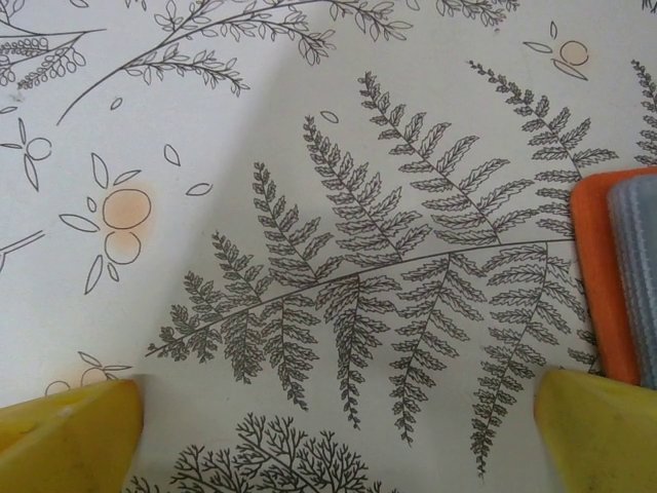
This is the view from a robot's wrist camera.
[request] Estimate the distance between the camera and the surface at x=147, y=341. Report lengths in inches. Write numbers in words.
[reply] four inches
[request] Looking at this photo, what's the depth of the surface at x=189, y=297, in inches? Write numbers in words.
[reply] four inches
[request] What distance is the surface at x=22, y=198 from the camera at, in inches? Write numbers in words.
[reply] four inches
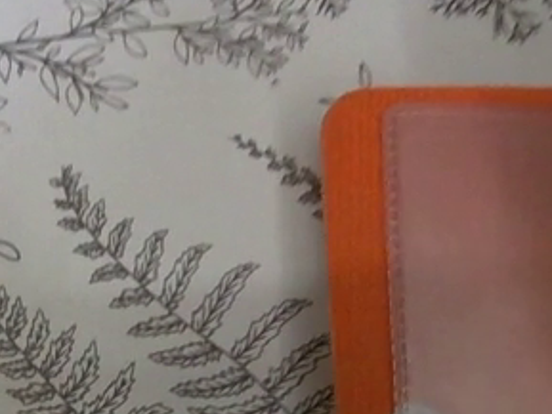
[request] Estimate the distance between the camera and the surface at x=205, y=212. Report lengths in inches. Write numbers in words.
[reply] five inches
[request] Looking at this photo, what's the depth of the surface at x=123, y=23, in inches? Write numbers in words.
[reply] five inches
[request] What distance is the surface at x=478, y=39 from the camera at, in inches? Write numbers in words.
[reply] five inches
